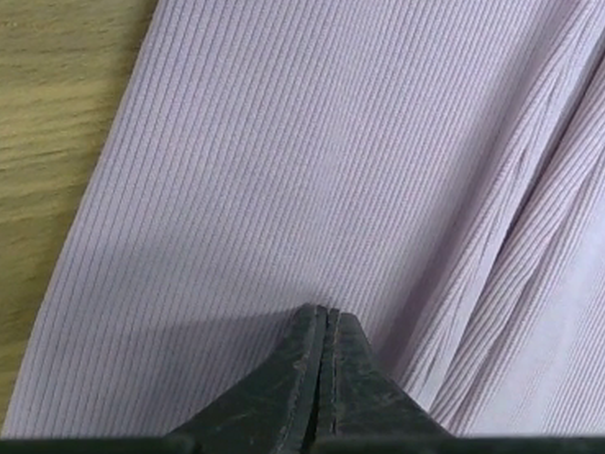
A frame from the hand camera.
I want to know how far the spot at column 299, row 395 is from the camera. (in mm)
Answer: 91 mm
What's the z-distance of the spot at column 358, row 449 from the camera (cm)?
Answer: 3.3 cm
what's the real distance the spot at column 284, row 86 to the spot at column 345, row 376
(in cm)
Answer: 6.2 cm
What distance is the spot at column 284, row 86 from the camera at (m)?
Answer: 0.131 m
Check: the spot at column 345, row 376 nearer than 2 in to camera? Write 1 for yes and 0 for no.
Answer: 0
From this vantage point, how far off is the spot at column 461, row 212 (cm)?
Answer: 15.5 cm
